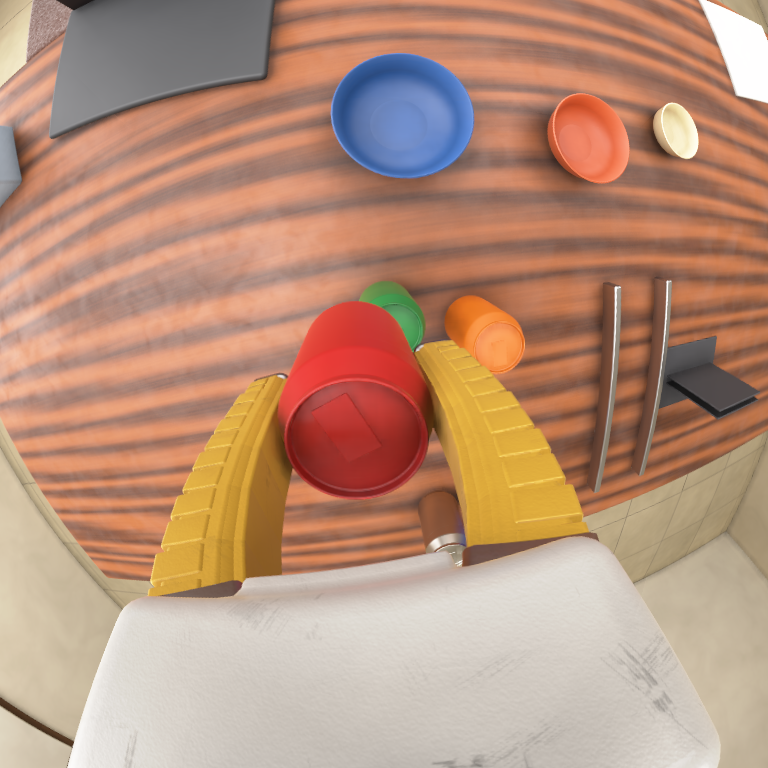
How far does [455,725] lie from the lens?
0.026 m

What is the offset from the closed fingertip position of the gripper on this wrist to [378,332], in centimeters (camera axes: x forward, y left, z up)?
(-2.2, -1.1, 2.3)

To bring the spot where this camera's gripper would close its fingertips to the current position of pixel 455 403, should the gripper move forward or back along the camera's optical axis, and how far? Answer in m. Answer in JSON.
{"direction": "back", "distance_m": 0.057}

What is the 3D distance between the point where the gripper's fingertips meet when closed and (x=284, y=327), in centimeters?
26.7

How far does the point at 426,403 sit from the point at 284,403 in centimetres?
5.0

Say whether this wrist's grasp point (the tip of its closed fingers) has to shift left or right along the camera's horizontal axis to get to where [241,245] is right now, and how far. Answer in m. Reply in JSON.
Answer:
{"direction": "left", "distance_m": 0.145}

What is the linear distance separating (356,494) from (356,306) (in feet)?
0.318

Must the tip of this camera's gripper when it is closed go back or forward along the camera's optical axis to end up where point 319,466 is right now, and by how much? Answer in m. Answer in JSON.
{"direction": "back", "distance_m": 0.040}

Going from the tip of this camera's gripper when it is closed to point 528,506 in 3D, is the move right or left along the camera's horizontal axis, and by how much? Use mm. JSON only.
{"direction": "right", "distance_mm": 41}

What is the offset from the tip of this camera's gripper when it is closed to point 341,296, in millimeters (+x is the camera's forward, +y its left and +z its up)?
(228, 34, 99)

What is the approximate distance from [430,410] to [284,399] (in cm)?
5.3

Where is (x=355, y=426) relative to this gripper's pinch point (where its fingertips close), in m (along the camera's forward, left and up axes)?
(-0.047, -0.003, -0.012)

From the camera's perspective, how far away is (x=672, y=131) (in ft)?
1.008

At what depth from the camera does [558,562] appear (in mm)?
42

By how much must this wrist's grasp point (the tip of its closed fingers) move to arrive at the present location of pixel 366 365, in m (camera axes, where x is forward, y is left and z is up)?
(-0.049, -0.007, 0.008)

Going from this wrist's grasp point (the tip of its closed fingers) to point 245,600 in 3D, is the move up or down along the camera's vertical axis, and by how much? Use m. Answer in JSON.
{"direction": "down", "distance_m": 0.031}

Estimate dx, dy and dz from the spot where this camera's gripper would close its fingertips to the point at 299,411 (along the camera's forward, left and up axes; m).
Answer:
(-0.049, 0.015, -0.007)

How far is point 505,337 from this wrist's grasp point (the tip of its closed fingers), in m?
0.196

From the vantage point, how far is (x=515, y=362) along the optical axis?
325 millimetres

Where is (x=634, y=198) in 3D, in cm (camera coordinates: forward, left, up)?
(35.8, -33.0, 24.5)
